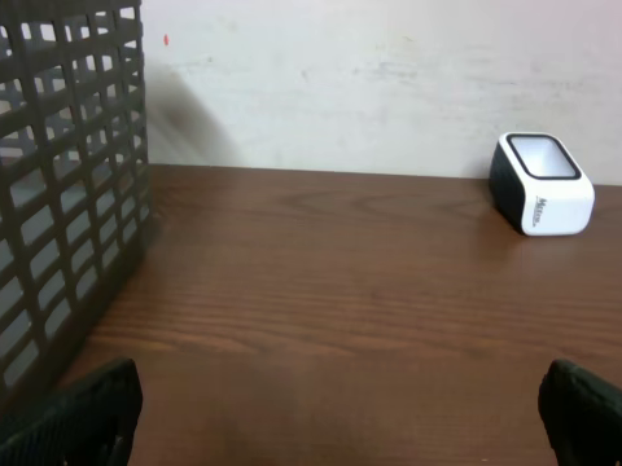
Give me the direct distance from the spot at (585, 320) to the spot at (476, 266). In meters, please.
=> 0.109 meters
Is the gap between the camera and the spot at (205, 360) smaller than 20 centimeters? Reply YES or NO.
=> NO
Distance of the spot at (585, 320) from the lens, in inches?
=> 14.1 inches
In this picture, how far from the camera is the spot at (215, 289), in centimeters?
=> 38.9 centimeters
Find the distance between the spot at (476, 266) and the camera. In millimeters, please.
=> 424 millimeters
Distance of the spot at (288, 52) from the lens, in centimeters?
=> 54.2 centimeters
